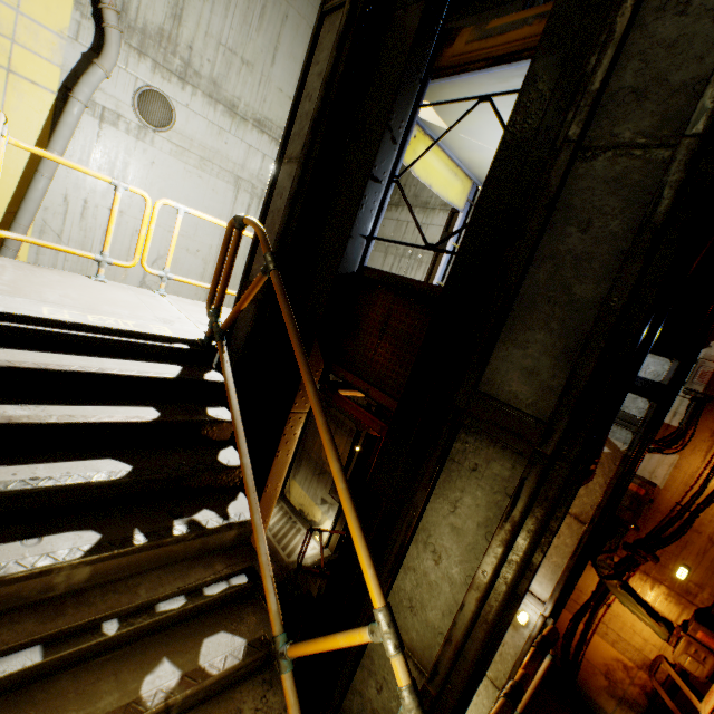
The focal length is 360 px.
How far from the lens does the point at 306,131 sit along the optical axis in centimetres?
366

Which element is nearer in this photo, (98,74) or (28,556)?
(28,556)

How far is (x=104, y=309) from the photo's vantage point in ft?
11.9

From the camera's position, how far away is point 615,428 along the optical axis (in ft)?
16.0

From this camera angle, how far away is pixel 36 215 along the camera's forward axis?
708 centimetres

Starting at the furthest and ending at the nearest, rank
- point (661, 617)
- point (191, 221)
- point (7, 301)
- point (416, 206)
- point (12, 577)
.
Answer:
point (416, 206) > point (191, 221) > point (661, 617) > point (7, 301) > point (12, 577)

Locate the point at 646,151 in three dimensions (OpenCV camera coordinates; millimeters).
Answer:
(1339, -952, 1651)

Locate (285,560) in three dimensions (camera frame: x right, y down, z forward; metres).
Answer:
(-2.17, 6.13, 10.75)

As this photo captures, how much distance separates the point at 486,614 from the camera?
1.91 meters

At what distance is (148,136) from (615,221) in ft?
30.7

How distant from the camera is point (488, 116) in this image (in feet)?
12.9

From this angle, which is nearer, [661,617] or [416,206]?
[661,617]

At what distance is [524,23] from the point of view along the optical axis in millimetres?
2939

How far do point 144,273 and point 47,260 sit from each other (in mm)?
1778

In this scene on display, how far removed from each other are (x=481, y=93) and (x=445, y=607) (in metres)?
4.43

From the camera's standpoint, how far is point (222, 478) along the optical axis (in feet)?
10.0

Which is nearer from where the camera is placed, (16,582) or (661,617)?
(16,582)

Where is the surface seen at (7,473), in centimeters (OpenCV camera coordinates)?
(-214, 71, 219)

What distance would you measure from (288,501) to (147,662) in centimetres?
1203

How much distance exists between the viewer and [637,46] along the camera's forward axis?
1725mm

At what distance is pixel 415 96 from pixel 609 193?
248cm

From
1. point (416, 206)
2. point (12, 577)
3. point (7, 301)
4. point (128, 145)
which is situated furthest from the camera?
point (416, 206)

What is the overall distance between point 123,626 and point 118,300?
3.37 meters
